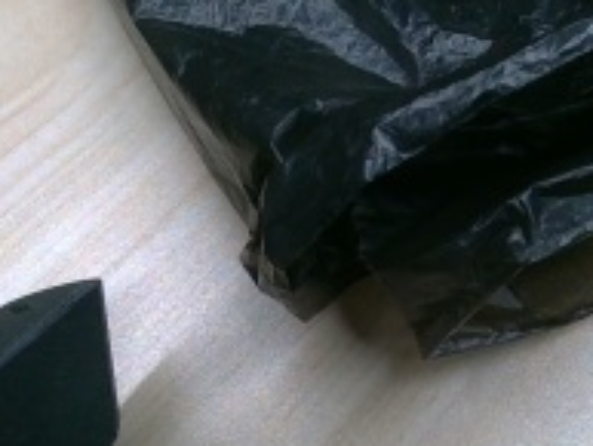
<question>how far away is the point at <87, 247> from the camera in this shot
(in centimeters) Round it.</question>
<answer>The z-distance from the camera to the point at <87, 247> is 12 cm.</answer>
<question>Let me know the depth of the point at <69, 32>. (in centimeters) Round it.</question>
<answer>Looking through the camera, the point at <69, 32> is about 14 cm away.</answer>
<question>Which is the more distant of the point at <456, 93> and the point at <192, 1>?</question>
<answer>Checking the point at <456, 93> against the point at <192, 1>, the farther from the camera turns out to be the point at <192, 1>.</answer>
